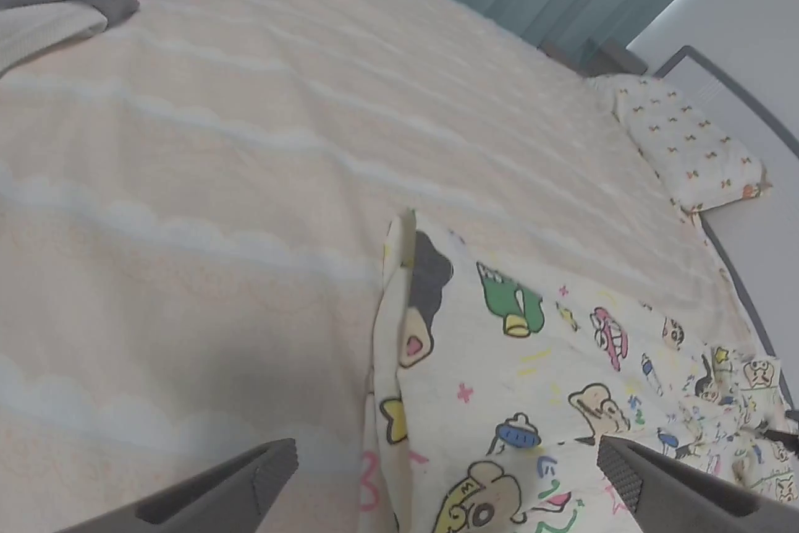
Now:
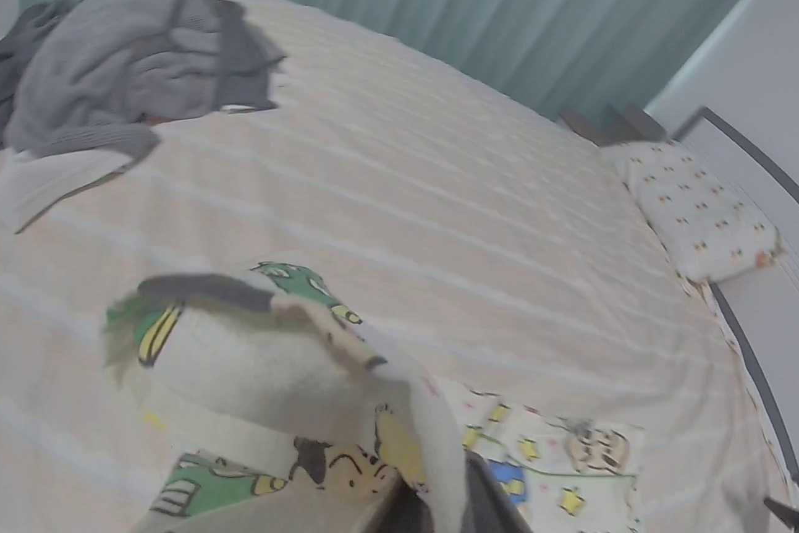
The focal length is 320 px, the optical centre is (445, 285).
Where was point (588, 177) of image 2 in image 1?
[583, 101]
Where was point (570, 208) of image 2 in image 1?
[576, 122]
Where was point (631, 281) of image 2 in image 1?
[641, 197]
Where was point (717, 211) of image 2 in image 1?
[705, 144]
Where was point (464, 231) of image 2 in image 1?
[497, 120]
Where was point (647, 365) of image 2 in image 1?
[673, 272]
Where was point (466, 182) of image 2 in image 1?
[484, 80]
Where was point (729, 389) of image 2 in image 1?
[729, 309]
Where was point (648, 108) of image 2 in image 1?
[629, 45]
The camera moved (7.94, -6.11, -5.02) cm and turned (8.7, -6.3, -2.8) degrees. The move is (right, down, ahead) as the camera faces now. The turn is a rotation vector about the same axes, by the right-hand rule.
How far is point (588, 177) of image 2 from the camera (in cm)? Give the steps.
In image 1: (583, 101)
Lens distortion: too large to triangulate
Depth ~ 83.5 cm
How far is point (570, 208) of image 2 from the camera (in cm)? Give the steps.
In image 1: (576, 122)
Lens distortion: too large to triangulate
Depth ~ 62.6 cm
